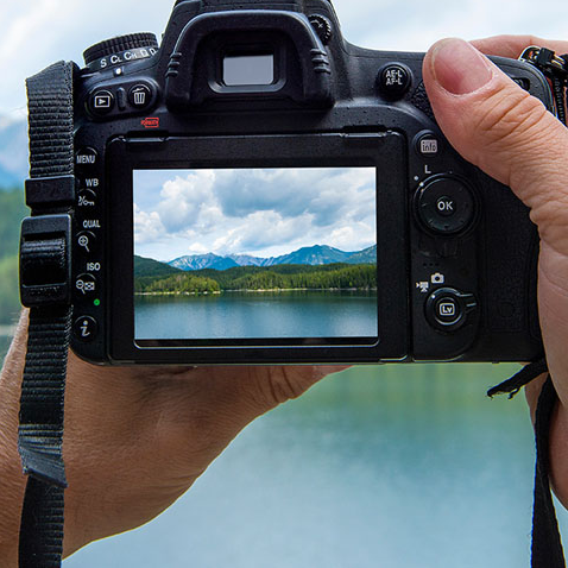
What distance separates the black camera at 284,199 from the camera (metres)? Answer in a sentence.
The camera is separated from the black camera at 284,199 by 0.360 metres.
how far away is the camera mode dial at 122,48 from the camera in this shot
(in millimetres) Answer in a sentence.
The camera sees the camera mode dial at 122,48 at a depth of 375 millimetres.
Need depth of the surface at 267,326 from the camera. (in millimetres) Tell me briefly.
The surface at 267,326 sits 358 millimetres from the camera.
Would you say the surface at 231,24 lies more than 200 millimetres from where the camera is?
yep
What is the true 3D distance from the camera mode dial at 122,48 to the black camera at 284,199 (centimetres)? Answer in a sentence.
The direct distance between the camera mode dial at 122,48 and the black camera at 284,199 works out to 6.5 centimetres.
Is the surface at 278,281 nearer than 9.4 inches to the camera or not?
nope
